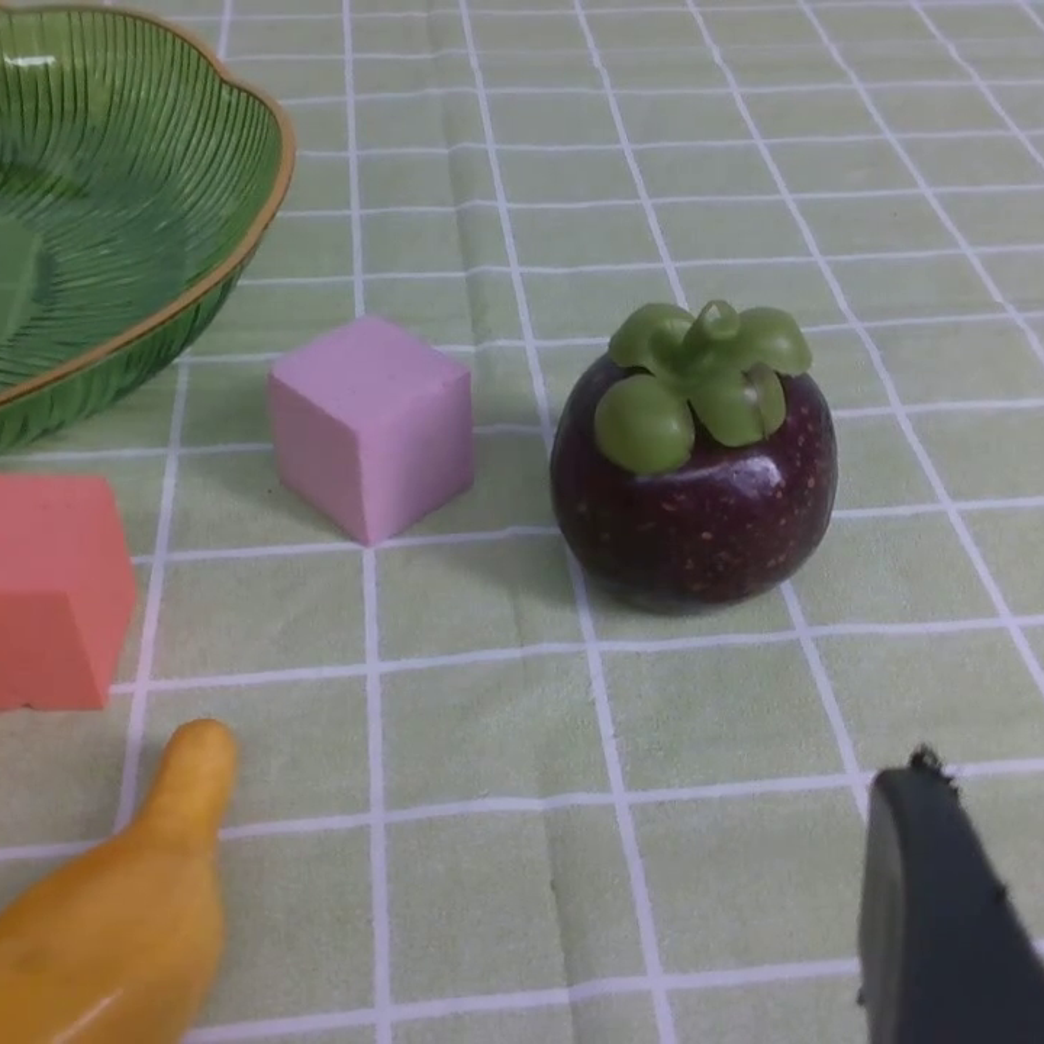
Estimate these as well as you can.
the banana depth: 8 in.
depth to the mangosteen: 10 in.
